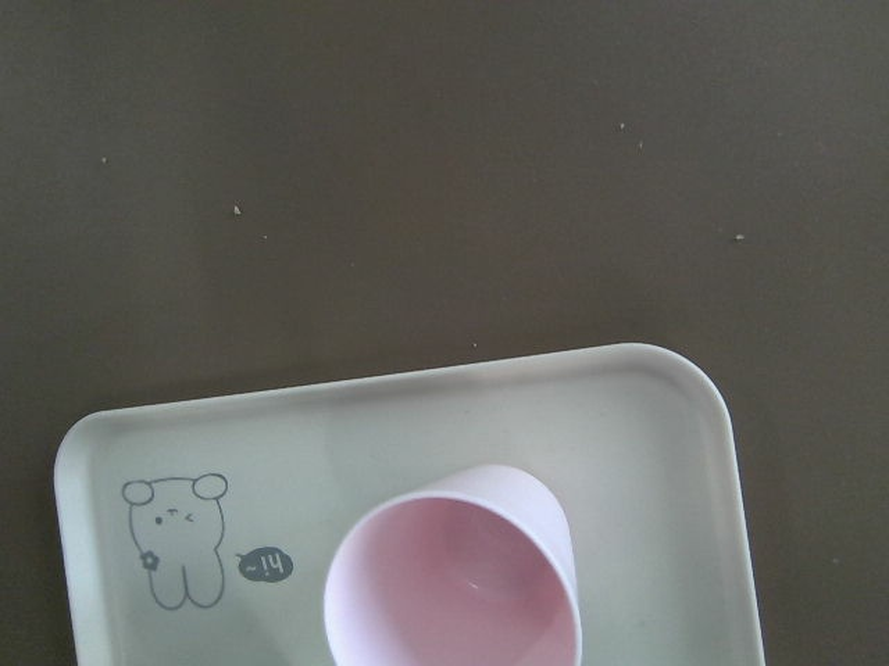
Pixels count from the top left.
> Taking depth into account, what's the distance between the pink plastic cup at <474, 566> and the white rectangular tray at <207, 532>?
12.9 cm.
